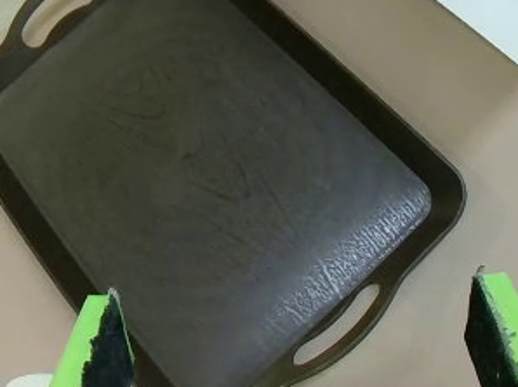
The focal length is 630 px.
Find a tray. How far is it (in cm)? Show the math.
Location: (183, 155)
Opposite edges: (66, 298), (319, 45)
Apparent span = √((319 - 66)² + (298 - 45)²) = 358 px
Actual span ≈ 29.2 cm
Distance from the camera = focal length × actual span / apparent span = 630 × 29.2 / 358 = 51.4 cm
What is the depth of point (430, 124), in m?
0.50
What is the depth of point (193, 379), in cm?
45.4
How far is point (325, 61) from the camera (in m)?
0.52
